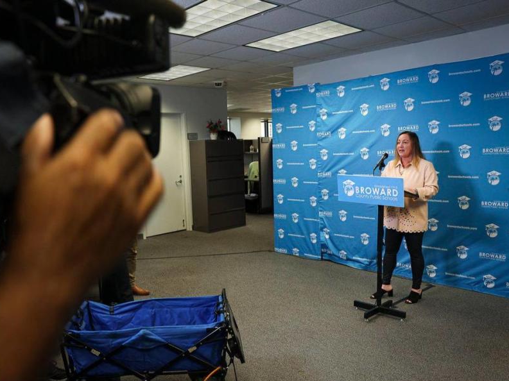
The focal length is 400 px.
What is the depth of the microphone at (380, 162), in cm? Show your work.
Edges: (387, 152), (374, 171)
Real size across the line of sight ~ 20.9 cm
Size in the image = sqrt((387 - 374)**2 + (171 - 152)**2) = 23 px
Distance = focal length * real size / size in the image = 400 * 20.9 / 23 = 363.5 cm
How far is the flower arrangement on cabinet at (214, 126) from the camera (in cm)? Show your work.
Edges: (206, 126), (226, 126)
Real size across the line of sight ~ 39.0 cm
Size in the image = 226 - 206 = 20 px
Distance = focal length * real size / size in the image = 400 * 39.0 / 20 = 780.0 cm
